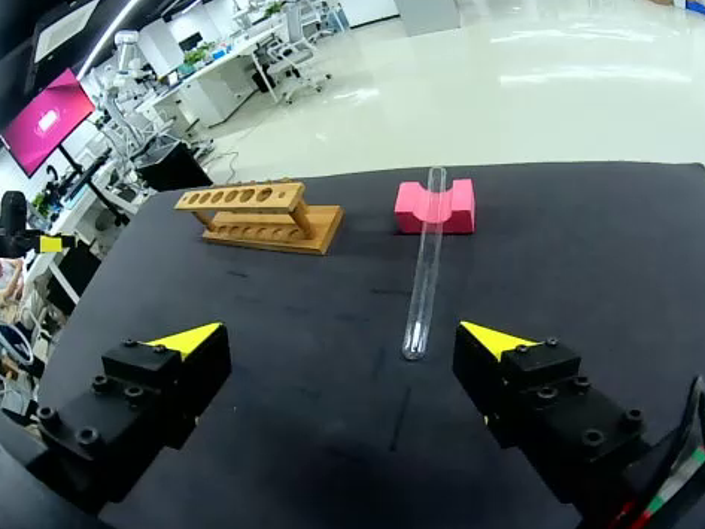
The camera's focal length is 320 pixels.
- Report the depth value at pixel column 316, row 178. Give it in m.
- 0.47 meters.
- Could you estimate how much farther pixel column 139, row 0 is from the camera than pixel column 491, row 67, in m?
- 0.99 meters.
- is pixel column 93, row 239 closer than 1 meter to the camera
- No.
